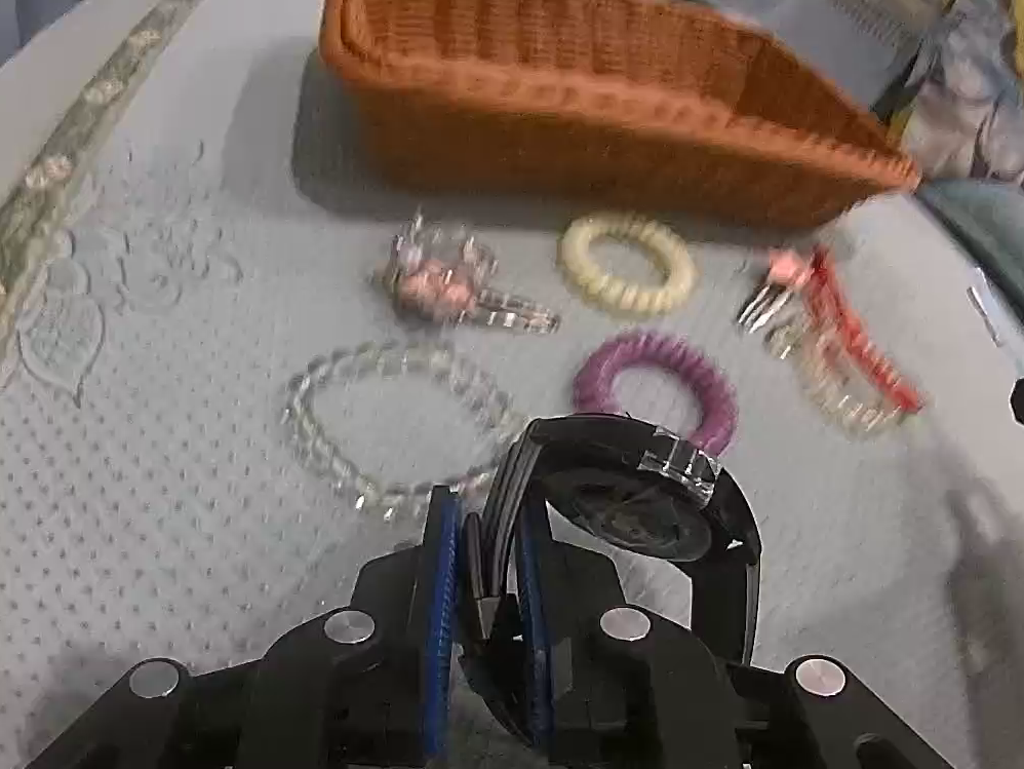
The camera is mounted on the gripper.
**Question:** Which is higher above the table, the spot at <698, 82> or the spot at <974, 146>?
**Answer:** The spot at <974, 146>

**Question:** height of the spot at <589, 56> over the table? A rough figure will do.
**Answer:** 26 millimeters

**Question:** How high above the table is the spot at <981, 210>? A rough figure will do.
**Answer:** 16 millimeters

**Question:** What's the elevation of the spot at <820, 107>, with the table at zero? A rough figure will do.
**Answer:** 54 millimeters

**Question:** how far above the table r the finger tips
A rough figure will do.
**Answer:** 28 millimeters

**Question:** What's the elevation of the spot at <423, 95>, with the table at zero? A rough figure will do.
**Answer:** 60 millimeters

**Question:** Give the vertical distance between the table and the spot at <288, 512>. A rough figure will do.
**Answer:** 0 millimeters

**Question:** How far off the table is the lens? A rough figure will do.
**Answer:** 143 millimeters

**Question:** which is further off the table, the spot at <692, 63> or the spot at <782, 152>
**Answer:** The spot at <782, 152>

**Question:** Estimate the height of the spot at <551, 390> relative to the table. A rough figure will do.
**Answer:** 0 millimeters

